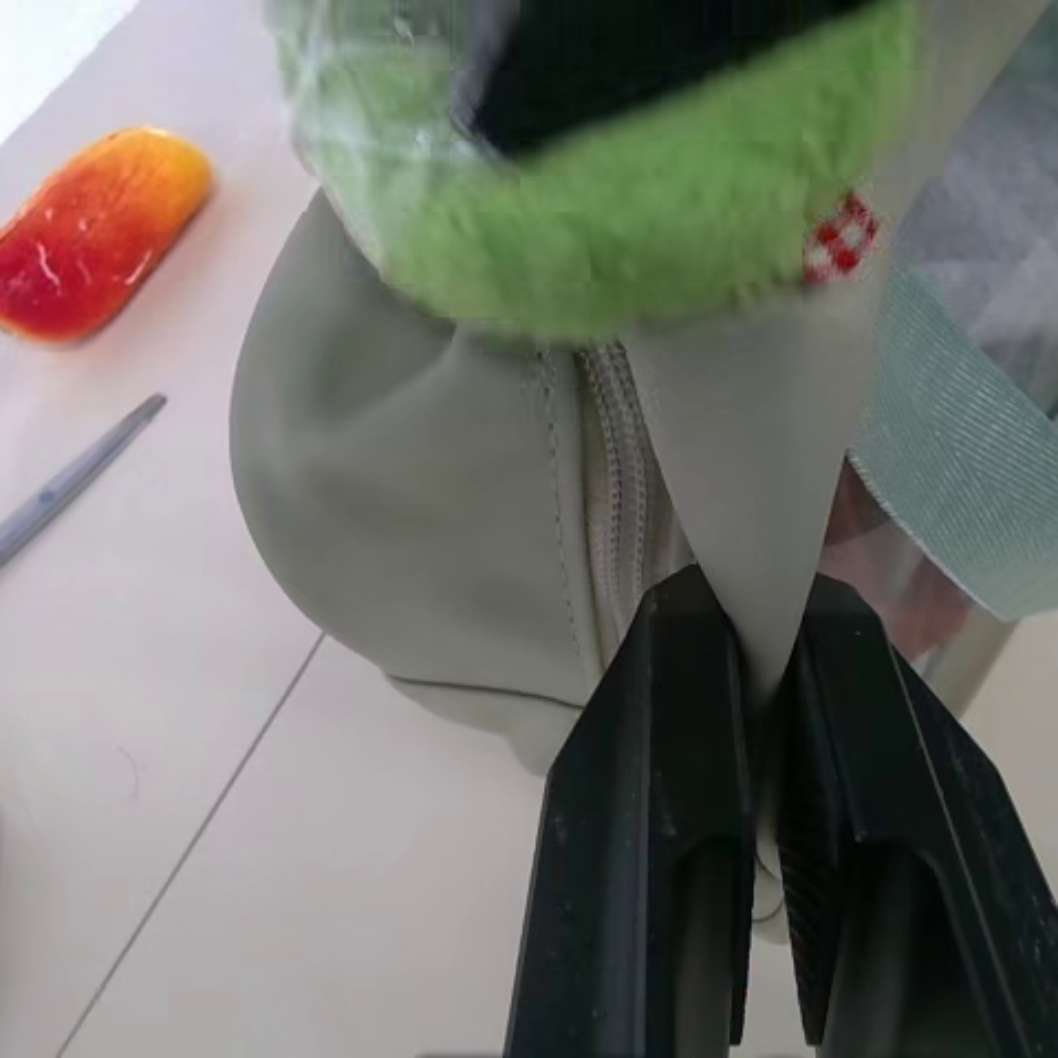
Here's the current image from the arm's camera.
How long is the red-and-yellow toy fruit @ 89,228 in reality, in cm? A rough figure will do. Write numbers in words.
Eleven centimetres
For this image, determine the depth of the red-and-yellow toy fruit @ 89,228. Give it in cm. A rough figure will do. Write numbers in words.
Thirty-six centimetres
